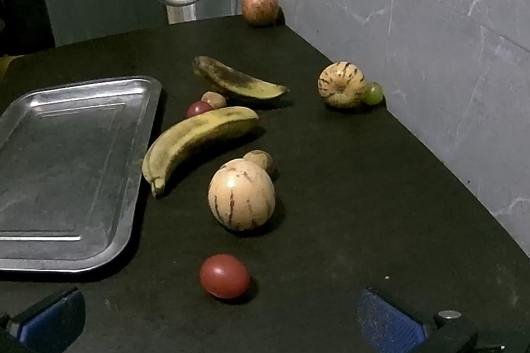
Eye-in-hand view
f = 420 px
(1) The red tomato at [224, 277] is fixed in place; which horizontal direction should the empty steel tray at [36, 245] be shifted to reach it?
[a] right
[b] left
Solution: [a] right
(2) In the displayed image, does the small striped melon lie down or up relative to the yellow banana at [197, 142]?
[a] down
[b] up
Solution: [b] up
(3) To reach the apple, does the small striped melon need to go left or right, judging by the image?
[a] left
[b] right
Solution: [a] left
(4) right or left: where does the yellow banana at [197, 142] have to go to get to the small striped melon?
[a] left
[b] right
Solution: [b] right
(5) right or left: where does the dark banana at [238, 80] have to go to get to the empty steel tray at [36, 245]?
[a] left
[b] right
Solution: [a] left
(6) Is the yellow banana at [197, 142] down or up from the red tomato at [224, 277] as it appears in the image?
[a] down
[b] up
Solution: [b] up
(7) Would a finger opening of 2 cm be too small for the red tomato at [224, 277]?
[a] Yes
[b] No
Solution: [a] Yes
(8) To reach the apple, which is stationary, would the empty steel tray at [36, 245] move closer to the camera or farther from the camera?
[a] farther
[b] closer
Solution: [a] farther
